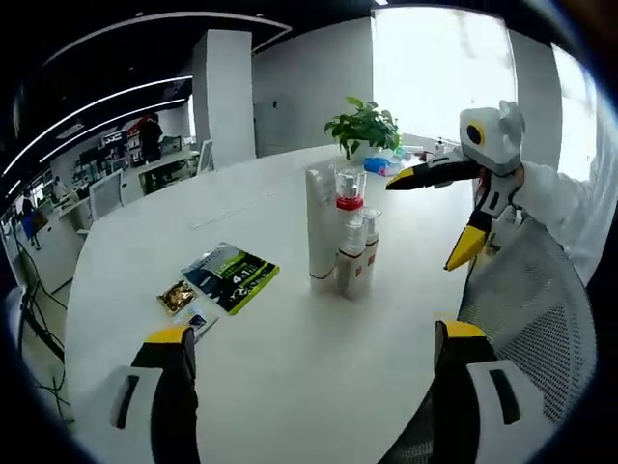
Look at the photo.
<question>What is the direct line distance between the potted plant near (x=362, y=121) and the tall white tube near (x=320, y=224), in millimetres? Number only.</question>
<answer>861</answer>
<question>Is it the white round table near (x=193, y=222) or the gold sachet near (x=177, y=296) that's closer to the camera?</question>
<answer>gold sachet</answer>
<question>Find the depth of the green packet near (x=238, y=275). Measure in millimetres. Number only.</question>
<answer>326</answer>
